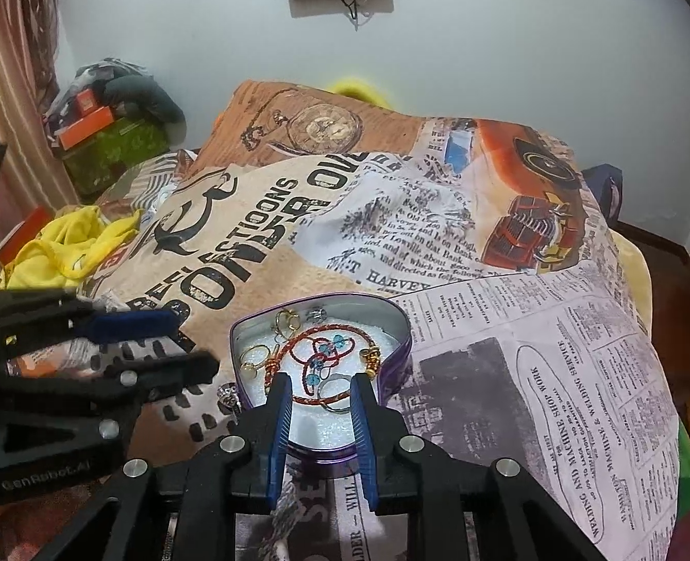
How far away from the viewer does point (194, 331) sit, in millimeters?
Around 186 mm.

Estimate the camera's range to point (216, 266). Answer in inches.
Around 8.5 in.

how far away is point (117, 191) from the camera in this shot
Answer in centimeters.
Around 88.9 cm.

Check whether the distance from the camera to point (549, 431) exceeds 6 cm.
Yes.

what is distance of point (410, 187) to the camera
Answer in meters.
Around 0.296 m.

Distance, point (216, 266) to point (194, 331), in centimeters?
Around 5.2 cm.

